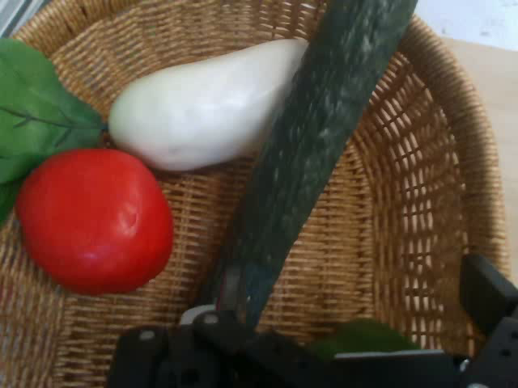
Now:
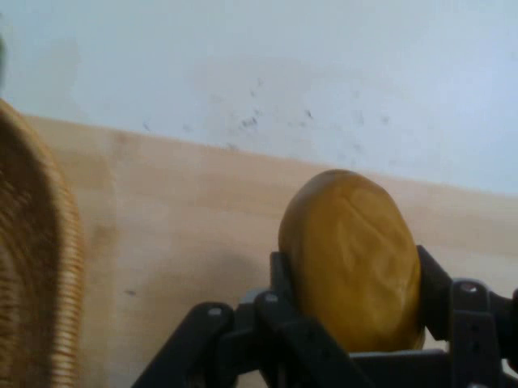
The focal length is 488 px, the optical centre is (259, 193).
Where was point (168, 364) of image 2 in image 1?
on the gripper
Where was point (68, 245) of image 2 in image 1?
[487, 139]
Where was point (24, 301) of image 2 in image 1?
[378, 188]
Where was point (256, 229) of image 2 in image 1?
out of view
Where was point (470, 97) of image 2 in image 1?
out of view
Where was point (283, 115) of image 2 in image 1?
out of view
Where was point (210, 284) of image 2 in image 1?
out of view
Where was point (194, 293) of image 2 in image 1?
out of view
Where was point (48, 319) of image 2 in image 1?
[459, 205]
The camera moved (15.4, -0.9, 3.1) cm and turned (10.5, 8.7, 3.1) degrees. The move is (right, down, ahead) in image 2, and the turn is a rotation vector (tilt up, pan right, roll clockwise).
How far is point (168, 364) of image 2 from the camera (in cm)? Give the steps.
Same point in image 1: it moves with the camera, so can't triangulate
Depth by eye ~ 10.9 cm
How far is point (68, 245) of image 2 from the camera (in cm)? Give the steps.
Same point in image 1: (487, 139)
Lens distortion: small
Corrected for the turn = (487, 139) rotated by (-10.5, -8.7, -3.1) degrees = (400, 220)
Shift in x = 400 - 68 = 332 px
Pixels from centre = 400 - 259 = 141 px
Depth = (focal length * move right - pixels from centre * move ahead) / shift = (488 * 15.4 - 141 * 3.1) / 332 = (7515.2 - 437.1) / 332 = 7078.1 / 332 = 21.3 cm
